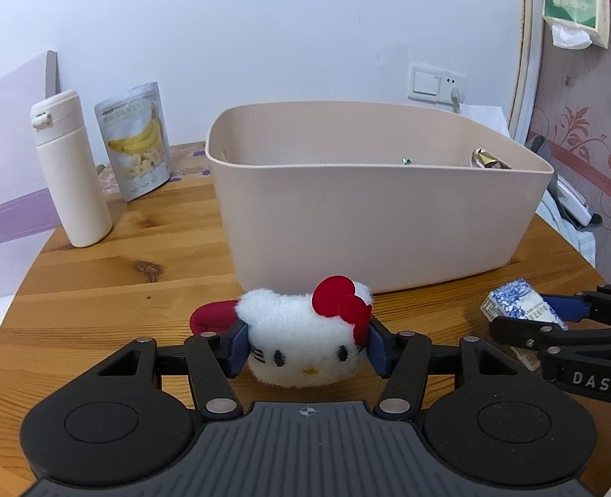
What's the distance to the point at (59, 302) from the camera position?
Along the camera's viewing axis, the point at (59, 302) is 210 millimeters out.
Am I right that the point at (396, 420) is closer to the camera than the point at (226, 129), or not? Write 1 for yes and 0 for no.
1
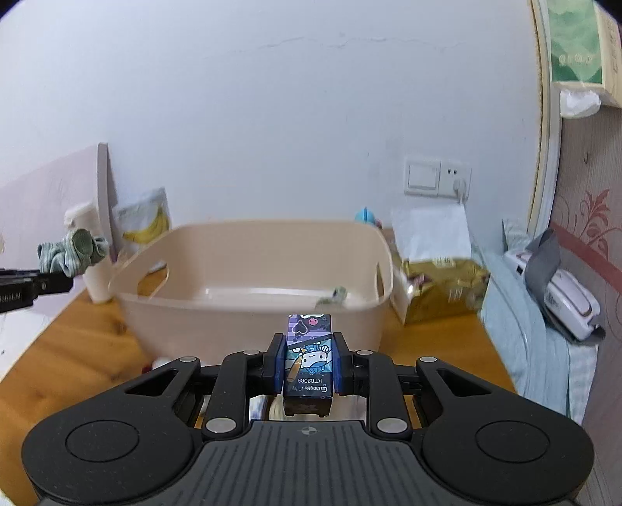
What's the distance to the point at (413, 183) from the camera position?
Along the camera's viewing axis, the point at (413, 183) is 625 millimeters out.
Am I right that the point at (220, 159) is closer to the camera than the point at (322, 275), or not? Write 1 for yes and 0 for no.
0
